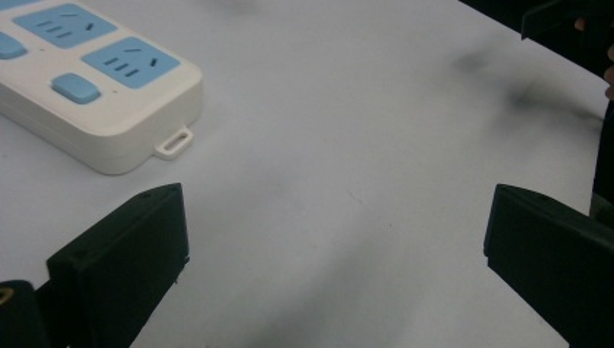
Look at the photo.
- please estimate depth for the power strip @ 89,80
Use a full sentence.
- Judging by eye, the power strip @ 89,80 is 14.5 centimeters from the camera.
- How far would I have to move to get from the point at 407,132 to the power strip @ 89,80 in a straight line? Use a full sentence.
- The segment joining the point at 407,132 and the power strip @ 89,80 has a length of 20.2 centimeters.
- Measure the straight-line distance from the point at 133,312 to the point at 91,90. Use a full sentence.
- As the crow flies, the point at 133,312 to the point at 91,90 is 11.8 centimeters.
